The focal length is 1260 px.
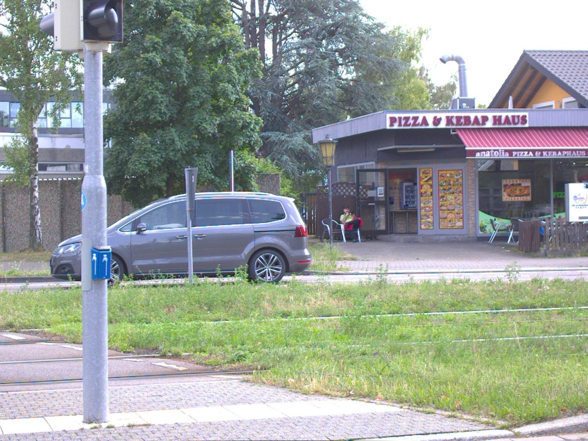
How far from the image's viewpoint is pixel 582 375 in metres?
9.72

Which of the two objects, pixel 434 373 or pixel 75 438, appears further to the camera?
pixel 434 373

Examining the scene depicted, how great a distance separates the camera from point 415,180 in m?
41.5

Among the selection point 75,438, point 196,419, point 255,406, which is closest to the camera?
point 75,438

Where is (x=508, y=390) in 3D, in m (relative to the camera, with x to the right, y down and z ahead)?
(1.49, 1.18, 8.79)

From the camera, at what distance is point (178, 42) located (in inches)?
1305

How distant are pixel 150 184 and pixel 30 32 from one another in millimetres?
5413

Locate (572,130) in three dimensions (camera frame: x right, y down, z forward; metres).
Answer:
(8.27, -2.67, 37.60)

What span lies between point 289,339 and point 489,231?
26.4 metres

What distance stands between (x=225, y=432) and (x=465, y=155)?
31.6m

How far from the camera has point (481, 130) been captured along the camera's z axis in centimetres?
3728

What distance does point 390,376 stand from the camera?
9780 millimetres

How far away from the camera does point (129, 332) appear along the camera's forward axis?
1350cm

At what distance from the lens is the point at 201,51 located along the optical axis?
35.0 m

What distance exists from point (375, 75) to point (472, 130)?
102 ft

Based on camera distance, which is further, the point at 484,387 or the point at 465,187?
the point at 465,187

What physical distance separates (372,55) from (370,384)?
5474cm

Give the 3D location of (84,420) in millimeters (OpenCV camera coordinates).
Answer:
(-1375, 1304, 8245)

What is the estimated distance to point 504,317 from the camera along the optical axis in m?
15.7

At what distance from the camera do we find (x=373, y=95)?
63721 millimetres

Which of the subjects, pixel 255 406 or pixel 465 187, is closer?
pixel 255 406

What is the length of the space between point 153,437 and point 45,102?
2872 cm

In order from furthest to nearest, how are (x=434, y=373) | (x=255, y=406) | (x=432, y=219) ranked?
(x=432, y=219) → (x=434, y=373) → (x=255, y=406)
